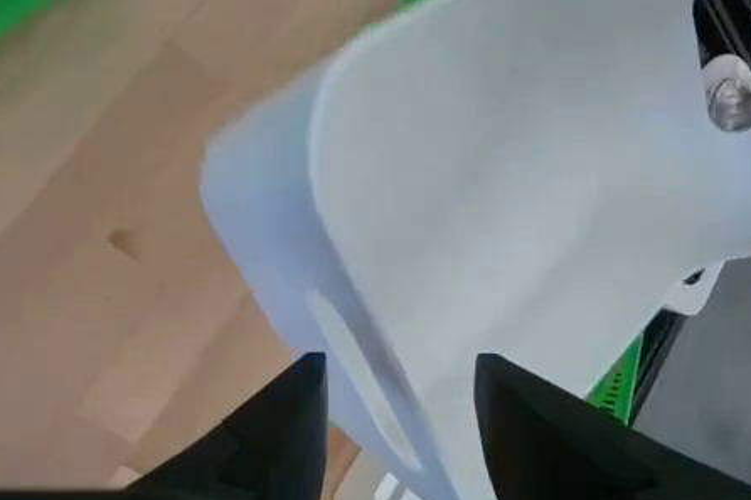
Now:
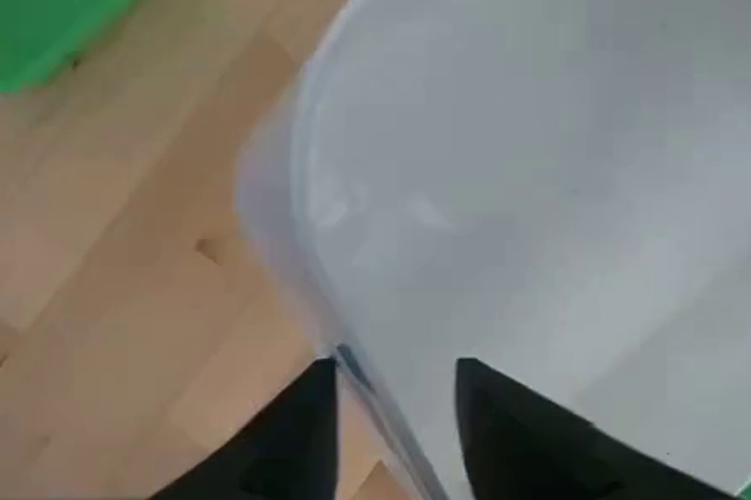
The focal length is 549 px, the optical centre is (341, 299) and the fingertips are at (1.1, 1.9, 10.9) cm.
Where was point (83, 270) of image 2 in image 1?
out of view
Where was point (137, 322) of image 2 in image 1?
[49, 313]
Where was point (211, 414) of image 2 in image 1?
[125, 407]
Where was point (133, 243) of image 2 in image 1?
[45, 235]
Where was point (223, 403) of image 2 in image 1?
[137, 394]
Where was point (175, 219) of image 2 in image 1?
[89, 214]
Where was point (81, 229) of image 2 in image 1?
out of view
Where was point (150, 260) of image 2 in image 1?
[63, 252]
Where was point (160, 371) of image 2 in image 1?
[73, 362]
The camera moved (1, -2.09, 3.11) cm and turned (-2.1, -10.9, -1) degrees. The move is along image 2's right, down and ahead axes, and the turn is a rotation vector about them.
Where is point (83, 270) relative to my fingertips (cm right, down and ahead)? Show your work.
Match in image 1: out of view, so can't triangulate
Estimated depth ≈ 31.9 cm
Right of the camera = (x − centre x) × depth / focal length = (83 − 341) × 31.9 / 549 = -15.0 cm
Down from the camera = (y − centre y) × depth / focal length = (270 − 299) × 31.9 / 549 = -1.7 cm
Offset = (right, down, depth) − fingertips = (-15.0, -1.7, 31.9) − (1.1, 1.9, 10.9) = (-16.1, -3.6, 21.0) cm
Between the fingers? no
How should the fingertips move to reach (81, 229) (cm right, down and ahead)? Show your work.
Match in image 1: out of view, so can't triangulate
Estimated depth ≈ 31.6 cm
Right of the camera ≈ -15.1 cm
Down from the camera ≈ -4.1 cm
Offset = (right, down, depth) − fingertips = (-15.1, -4.1, 31.6) − (1.1, 1.9, 10.9) = (-16.2, -6.0, 20.7) cm
Between the fingers? no
